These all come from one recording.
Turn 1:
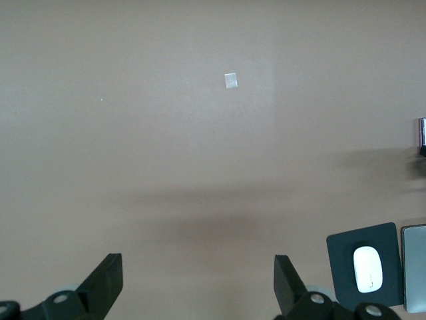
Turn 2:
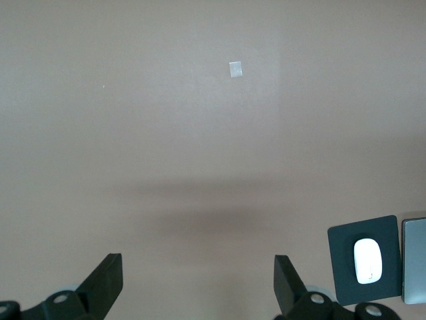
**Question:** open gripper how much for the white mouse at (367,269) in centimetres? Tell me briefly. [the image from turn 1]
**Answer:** The white mouse at (367,269) measures 6.0 cm across.

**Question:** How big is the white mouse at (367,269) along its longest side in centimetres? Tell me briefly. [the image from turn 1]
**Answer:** The longest side of the white mouse at (367,269) is approximately 10.8 cm.

